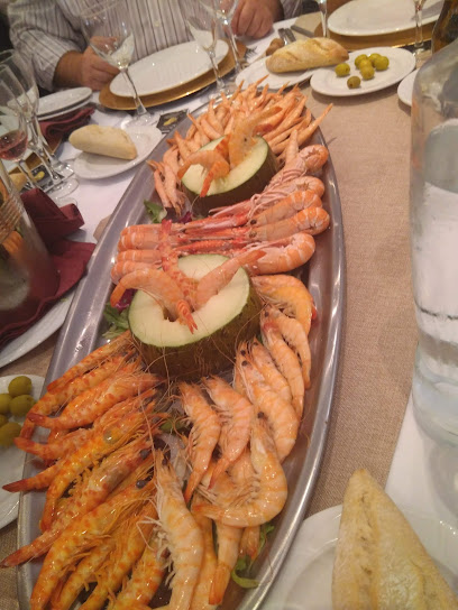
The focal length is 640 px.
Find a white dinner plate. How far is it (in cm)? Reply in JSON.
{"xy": [167, 68], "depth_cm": 133.4}
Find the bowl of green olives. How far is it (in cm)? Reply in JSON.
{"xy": [364, 72], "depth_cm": 101.6}
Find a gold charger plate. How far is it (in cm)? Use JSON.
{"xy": [171, 92], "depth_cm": 125.3}
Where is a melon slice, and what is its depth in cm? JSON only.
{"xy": [209, 320], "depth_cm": 72.2}
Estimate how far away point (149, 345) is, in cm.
72.3
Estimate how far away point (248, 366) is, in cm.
70.4
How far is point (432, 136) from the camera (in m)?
0.506
